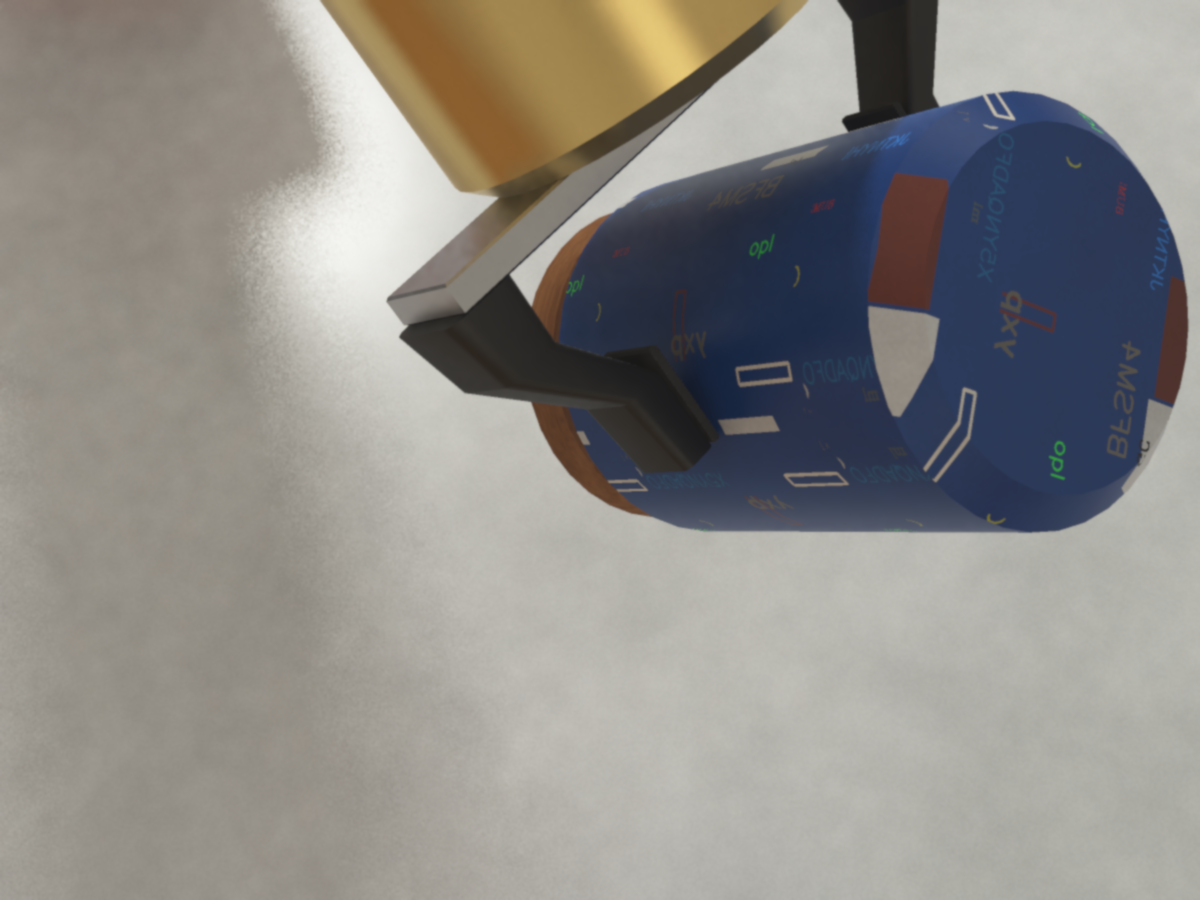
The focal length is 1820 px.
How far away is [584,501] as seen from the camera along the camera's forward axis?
1.790 feet

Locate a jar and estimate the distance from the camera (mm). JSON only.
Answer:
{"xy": [890, 327], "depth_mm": 277}

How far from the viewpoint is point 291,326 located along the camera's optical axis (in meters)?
0.58

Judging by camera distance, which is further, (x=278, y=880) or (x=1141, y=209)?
(x=278, y=880)

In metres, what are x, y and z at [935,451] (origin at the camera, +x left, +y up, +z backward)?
(-0.052, 0.000, -0.281)

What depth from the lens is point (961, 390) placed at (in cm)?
27.9

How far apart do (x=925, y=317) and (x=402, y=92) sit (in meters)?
0.09

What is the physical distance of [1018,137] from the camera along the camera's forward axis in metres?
0.29

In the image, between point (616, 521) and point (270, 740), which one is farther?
point (616, 521)

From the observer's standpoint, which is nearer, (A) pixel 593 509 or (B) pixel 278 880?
(B) pixel 278 880

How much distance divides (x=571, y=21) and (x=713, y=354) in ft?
0.21

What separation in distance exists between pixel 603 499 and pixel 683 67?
0.391 feet

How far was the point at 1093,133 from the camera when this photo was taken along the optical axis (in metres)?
0.30

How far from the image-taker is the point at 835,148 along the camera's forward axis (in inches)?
12.06

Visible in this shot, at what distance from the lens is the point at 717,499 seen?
0.34 metres

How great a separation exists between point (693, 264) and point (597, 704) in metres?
0.22

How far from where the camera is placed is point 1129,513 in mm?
543

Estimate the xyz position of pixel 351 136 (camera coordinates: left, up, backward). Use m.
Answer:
(0.084, 0.106, -0.618)
